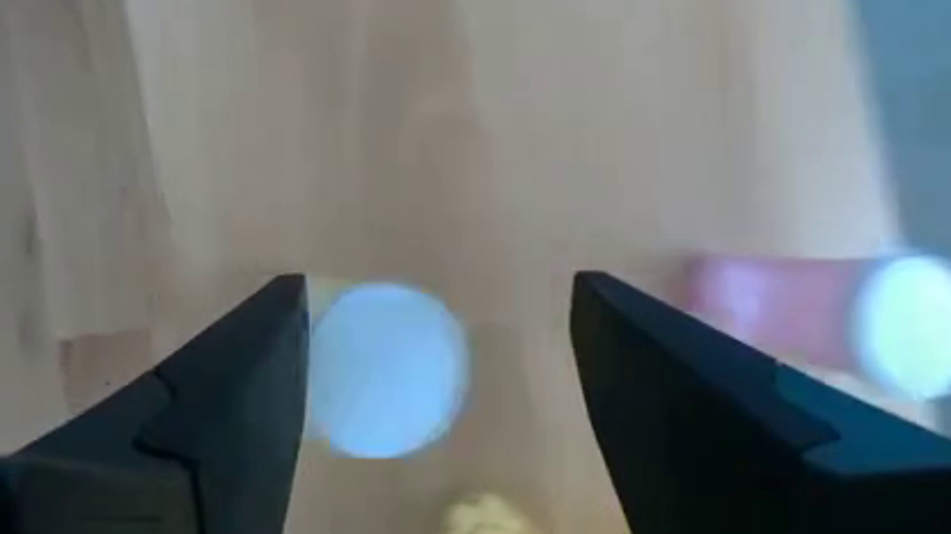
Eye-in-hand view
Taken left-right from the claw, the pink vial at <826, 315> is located 7.5 cm right.
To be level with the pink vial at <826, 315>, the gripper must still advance 2.8 cm.
